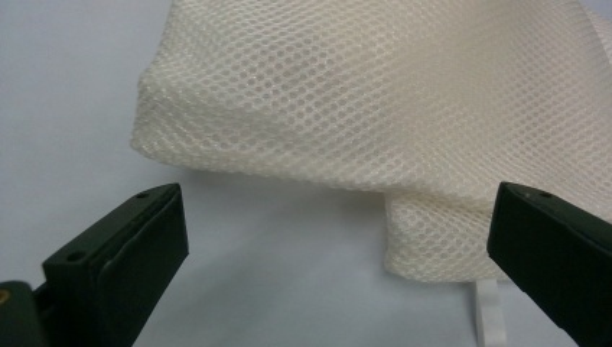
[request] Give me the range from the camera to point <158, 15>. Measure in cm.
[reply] 19.5 cm
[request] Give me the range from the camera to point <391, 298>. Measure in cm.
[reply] 14.8 cm
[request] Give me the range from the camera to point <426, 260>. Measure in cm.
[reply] 15.2 cm
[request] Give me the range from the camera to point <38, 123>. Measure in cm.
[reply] 15.6 cm
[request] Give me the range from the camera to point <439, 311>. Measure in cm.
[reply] 14.9 cm
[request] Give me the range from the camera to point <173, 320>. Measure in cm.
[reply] 13.1 cm
